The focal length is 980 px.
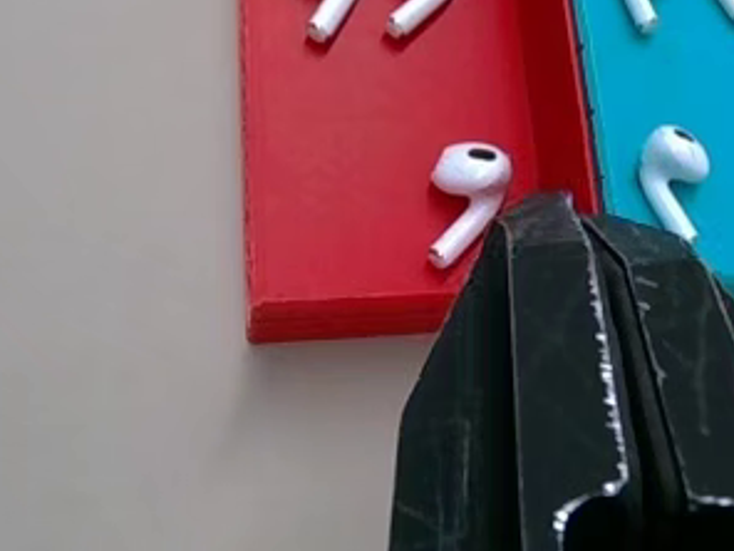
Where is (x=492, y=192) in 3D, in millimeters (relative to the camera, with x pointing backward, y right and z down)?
(-226, 29, -19)

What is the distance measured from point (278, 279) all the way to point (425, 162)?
44 mm

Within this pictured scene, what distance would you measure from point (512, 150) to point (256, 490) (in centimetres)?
9.6

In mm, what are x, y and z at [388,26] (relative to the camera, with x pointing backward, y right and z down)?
(-238, 5, -61)

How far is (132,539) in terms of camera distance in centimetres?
20.3

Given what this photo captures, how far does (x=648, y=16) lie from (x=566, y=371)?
20.6cm

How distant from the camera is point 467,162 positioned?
224 millimetres

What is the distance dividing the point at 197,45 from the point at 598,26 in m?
0.103

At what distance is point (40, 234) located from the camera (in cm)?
21.7

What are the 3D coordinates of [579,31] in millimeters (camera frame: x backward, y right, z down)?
(-217, 48, -56)

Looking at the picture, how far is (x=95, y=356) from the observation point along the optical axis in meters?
0.212

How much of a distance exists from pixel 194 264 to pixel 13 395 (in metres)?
0.043

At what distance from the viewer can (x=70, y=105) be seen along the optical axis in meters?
0.226

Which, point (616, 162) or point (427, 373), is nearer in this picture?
point (427, 373)

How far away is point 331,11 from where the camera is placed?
23.3 centimetres

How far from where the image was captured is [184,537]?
0.204 m

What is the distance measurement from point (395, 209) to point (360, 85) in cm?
3.2

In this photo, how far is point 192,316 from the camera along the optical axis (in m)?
0.216

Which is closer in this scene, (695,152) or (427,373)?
(427,373)

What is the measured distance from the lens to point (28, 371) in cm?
21.0
